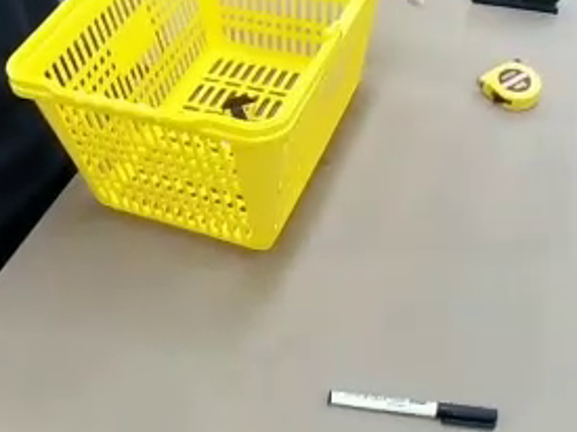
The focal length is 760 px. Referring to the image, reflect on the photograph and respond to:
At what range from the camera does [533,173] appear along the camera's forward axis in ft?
2.510

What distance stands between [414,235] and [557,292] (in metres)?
0.145

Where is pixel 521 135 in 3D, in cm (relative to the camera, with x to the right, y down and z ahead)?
(25.5, -8.9, 80.3)

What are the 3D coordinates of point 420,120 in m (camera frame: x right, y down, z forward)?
(0.145, -0.104, 0.820)

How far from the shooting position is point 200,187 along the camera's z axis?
2.085 ft

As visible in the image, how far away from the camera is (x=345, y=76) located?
0.747 meters

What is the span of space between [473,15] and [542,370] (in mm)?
515

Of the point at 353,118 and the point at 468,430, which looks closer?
the point at 468,430

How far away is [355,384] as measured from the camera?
0.612 m

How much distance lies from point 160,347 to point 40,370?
108mm

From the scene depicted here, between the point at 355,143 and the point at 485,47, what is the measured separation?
24.5 centimetres

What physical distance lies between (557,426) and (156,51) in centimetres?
54.9

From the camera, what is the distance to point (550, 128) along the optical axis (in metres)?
0.810

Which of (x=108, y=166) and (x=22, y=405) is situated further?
(x=108, y=166)

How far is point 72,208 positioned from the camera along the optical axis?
749mm

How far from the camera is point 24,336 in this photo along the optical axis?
65.0 centimetres

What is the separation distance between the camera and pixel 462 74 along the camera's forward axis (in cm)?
87.4

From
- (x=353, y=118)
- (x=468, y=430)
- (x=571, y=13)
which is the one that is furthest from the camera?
(x=571, y=13)

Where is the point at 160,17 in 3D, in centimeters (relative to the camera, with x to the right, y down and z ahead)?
(-13.4, -21.6, 79.6)

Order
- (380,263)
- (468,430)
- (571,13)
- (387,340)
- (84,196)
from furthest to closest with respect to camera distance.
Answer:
(571,13), (84,196), (380,263), (387,340), (468,430)

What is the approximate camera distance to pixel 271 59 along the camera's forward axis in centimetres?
88.5

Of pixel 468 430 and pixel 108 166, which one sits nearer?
pixel 468 430

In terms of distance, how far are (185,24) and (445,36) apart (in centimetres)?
32.3
